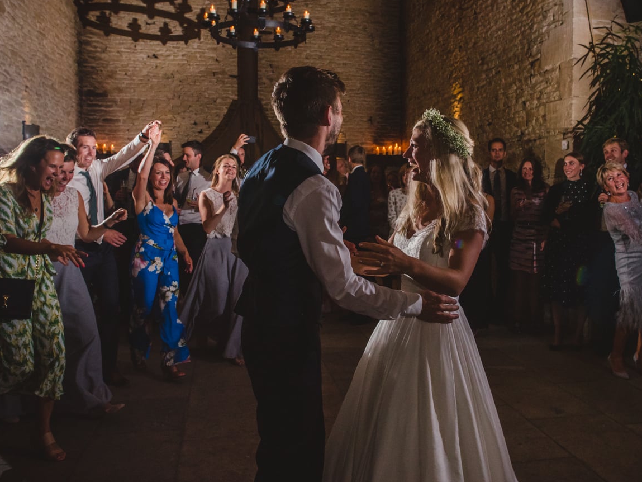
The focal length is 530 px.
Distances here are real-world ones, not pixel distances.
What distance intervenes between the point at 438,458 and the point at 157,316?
2.71 meters

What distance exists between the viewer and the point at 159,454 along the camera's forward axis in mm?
2823

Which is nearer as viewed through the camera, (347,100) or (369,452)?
(369,452)

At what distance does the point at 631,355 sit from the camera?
14.6 feet

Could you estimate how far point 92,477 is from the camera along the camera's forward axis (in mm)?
2587

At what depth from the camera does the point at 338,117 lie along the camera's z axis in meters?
1.82

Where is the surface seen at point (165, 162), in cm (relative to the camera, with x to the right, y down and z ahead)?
(-126, -65, 444)

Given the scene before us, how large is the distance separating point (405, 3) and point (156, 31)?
16.6ft

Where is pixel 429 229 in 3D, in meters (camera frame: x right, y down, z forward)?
(0.43, -0.05, 2.08)

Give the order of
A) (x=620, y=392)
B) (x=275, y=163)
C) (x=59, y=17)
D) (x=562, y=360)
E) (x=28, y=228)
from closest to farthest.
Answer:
(x=275, y=163), (x=28, y=228), (x=620, y=392), (x=562, y=360), (x=59, y=17)

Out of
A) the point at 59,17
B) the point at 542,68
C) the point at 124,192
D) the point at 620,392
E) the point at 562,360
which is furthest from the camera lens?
the point at 59,17

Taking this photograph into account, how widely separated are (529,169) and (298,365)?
454 centimetres

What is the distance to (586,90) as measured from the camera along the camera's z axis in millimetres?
5261

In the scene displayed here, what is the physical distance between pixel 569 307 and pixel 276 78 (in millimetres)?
7931

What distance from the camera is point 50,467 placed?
2.69 m

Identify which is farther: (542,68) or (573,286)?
(542,68)

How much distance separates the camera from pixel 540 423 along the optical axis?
309 centimetres

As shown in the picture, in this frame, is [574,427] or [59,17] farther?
[59,17]

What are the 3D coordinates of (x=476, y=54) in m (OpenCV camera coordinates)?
(2.28, -2.74, 7.61)

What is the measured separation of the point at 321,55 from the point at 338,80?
968 centimetres

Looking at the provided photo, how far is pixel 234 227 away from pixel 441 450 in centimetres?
317

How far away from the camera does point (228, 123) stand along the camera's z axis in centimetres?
1022

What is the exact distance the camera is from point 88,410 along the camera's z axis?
126 inches
